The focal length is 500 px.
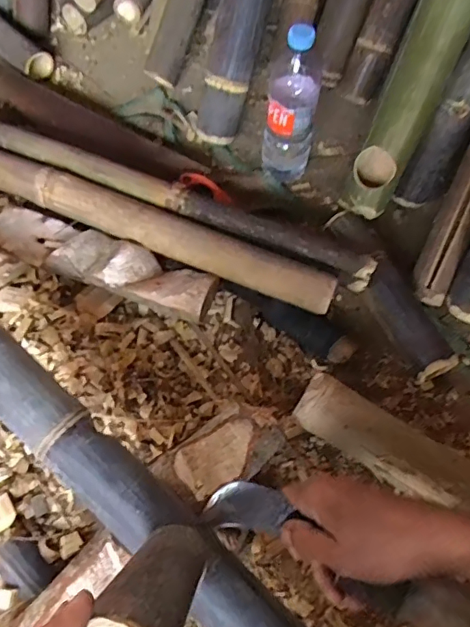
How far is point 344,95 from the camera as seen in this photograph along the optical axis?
842 millimetres

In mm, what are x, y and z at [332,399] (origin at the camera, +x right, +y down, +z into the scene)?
(107, 95, 554)

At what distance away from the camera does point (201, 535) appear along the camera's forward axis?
458 mm

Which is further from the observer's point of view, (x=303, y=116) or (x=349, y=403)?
(x=303, y=116)

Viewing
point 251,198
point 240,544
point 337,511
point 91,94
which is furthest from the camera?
point 91,94

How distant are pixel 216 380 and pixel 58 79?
24.04 inches

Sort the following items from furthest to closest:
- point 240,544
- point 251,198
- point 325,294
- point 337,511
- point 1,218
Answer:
point 251,198 → point 1,218 → point 325,294 → point 240,544 → point 337,511

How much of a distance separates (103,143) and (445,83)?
0.474 meters

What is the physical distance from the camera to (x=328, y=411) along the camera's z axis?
0.553m

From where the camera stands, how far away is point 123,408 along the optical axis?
0.596 metres

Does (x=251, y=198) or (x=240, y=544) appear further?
(x=251, y=198)

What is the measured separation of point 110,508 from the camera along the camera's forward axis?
17.79 inches

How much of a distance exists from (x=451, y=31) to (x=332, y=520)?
552mm

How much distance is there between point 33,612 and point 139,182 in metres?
0.497

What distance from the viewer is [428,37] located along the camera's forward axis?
585mm

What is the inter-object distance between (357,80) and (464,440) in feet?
1.913

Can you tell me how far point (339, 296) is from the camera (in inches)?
27.22

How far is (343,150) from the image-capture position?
32.11 inches

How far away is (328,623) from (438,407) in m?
0.278

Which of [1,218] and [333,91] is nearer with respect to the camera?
[1,218]

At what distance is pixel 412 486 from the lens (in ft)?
1.737

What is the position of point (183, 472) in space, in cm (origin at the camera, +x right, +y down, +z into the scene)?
(-5.3, 16.3, 51.6)

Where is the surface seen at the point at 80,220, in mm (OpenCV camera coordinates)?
(-208, -125, 678)
